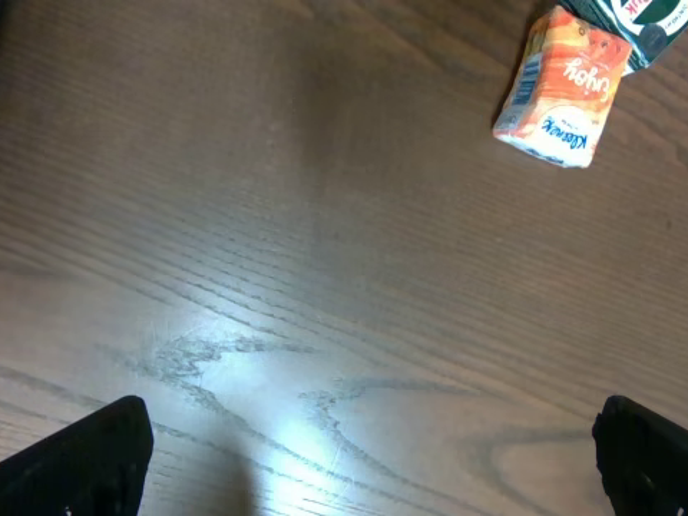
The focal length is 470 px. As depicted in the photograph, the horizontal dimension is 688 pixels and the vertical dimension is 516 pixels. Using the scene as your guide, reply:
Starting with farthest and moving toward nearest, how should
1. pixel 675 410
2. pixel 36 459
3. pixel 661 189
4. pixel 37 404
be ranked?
pixel 675 410, pixel 661 189, pixel 37 404, pixel 36 459

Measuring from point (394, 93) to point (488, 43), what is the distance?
64 millimetres

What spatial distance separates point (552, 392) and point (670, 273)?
0.114 meters

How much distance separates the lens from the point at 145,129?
0.258 meters

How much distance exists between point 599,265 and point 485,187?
96mm

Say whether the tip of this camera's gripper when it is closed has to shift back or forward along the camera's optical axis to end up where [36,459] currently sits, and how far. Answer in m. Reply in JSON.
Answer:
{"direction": "back", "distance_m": 0.026}

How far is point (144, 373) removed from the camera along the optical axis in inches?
10.84

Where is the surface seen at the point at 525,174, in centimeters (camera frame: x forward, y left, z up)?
(28.2, -11.2, 5.2)

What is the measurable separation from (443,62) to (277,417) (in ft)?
0.771

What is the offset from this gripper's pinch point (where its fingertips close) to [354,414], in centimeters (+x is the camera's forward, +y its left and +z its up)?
(19.8, -0.3, -6.5)

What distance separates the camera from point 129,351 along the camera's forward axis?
0.895 feet

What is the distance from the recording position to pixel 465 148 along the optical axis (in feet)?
0.907

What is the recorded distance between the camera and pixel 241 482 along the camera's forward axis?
0.291 meters

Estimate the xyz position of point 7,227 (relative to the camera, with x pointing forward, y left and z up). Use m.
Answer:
(0.257, 0.180, 0.017)

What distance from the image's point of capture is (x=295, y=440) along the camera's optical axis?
11.45 inches

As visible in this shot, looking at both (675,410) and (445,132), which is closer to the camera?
(445,132)

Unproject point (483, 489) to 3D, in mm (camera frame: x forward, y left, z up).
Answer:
(310, -95, -157)

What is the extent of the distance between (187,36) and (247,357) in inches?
7.18

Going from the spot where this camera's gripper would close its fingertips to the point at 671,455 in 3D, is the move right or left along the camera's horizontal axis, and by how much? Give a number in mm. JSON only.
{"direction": "right", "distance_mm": 47}

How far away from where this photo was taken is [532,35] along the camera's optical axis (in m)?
0.260

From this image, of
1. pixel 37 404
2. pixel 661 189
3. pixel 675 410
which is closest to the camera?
pixel 37 404

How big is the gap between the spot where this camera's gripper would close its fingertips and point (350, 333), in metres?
0.190

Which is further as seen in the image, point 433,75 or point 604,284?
point 604,284

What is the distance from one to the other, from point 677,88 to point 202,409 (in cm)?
35.9

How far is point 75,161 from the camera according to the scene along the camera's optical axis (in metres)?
0.256

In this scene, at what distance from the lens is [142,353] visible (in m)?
0.274

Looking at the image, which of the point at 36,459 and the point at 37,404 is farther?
the point at 37,404
